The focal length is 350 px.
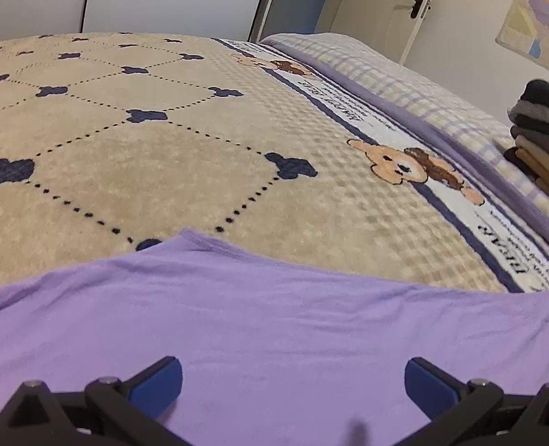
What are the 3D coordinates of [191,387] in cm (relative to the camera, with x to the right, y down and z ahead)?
(-4.3, 8.2, 15.8)

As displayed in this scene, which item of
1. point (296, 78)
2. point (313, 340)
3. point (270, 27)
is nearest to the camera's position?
point (313, 340)

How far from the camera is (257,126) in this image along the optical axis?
487 millimetres

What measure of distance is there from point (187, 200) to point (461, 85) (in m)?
1.97

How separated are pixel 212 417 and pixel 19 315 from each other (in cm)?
12.6

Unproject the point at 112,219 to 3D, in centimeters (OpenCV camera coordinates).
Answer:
(-12.6, -0.6, 25.0)

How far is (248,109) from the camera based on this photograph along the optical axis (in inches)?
21.52

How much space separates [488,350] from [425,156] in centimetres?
43.7

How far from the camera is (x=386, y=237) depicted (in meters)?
0.34

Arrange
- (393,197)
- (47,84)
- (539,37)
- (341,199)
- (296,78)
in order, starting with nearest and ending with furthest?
(341,199)
(393,197)
(47,84)
(296,78)
(539,37)

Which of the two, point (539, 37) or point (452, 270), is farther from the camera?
point (539, 37)

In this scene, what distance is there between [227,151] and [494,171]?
1.687ft

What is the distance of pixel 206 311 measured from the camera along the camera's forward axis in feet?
0.66

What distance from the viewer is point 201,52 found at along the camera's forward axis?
0.88m

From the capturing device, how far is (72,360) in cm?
14.7

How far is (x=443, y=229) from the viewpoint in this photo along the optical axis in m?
0.39

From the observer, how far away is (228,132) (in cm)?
44.6

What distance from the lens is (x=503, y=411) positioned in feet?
0.23

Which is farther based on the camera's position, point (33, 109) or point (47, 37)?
point (47, 37)

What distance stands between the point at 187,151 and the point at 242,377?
10.72 inches

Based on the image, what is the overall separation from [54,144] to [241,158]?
0.22 meters

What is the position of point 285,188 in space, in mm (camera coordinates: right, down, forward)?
(11, -36, 361)

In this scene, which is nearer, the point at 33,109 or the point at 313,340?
the point at 313,340
